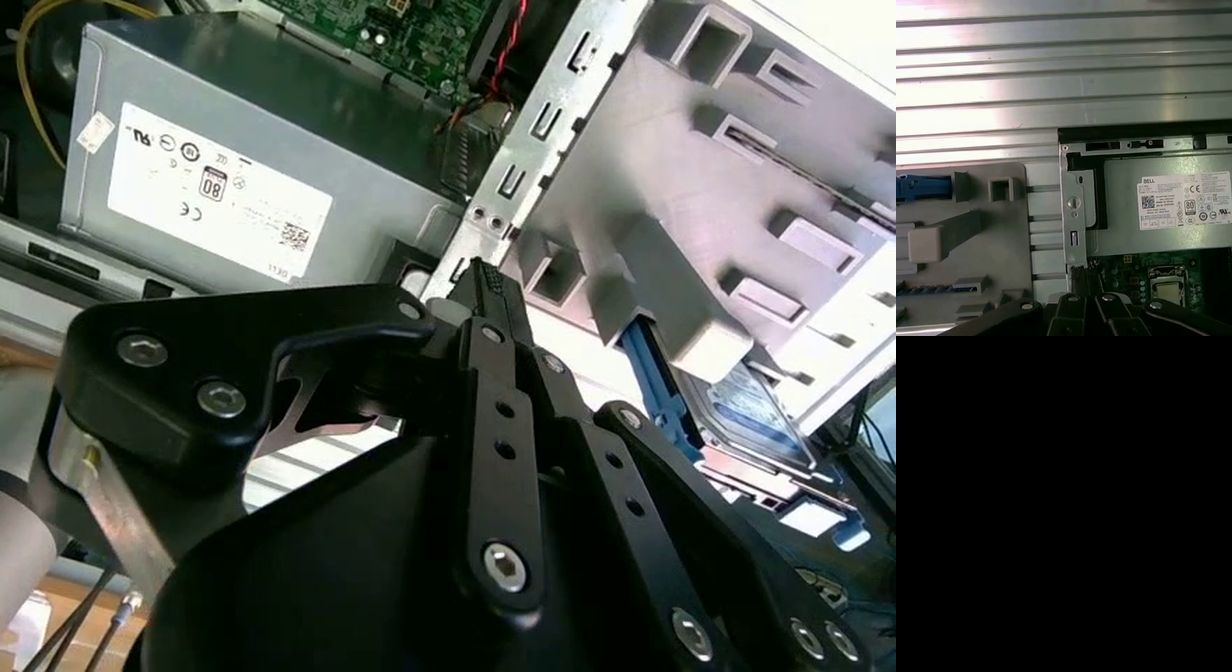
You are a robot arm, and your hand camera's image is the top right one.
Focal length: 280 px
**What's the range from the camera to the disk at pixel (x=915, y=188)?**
25.6 centimeters

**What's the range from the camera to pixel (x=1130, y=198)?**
22.0 centimeters

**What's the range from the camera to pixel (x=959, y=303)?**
36.1 centimeters

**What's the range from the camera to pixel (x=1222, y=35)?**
38.6 centimeters

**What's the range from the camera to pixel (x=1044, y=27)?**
38.5 centimeters

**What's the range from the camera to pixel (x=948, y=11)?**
38.5 centimeters

